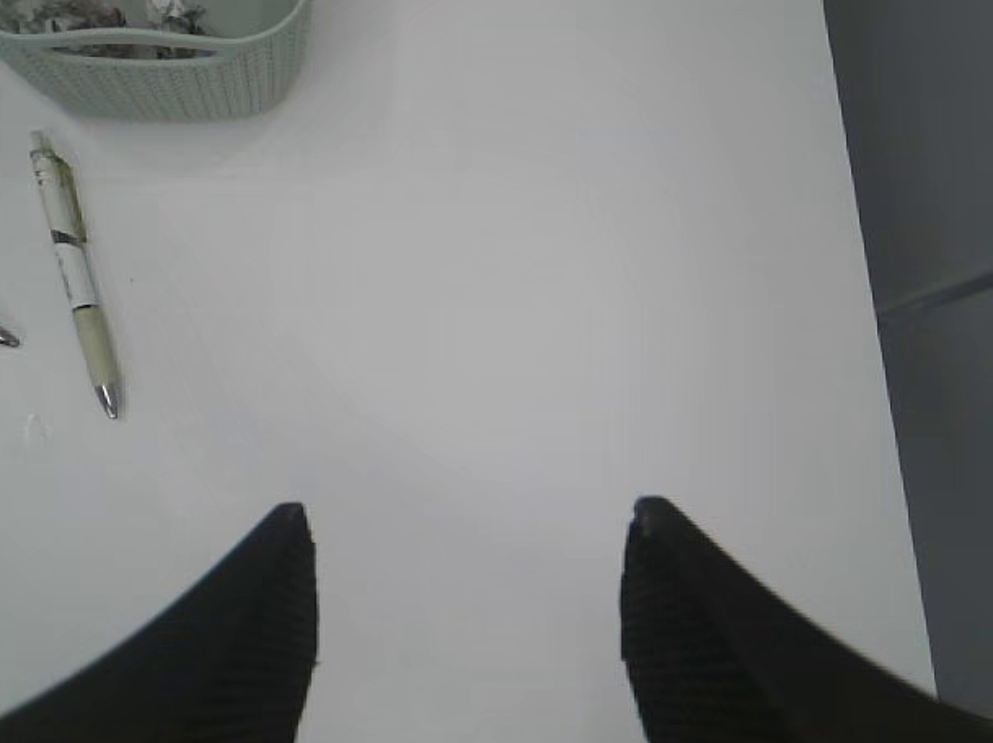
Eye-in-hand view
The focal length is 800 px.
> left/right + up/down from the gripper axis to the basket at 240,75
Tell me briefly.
It's 98 mm left and 37 mm up.
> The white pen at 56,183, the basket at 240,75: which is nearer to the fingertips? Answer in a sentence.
Relative to the fingertips, the closer of the white pen at 56,183 and the basket is the basket.
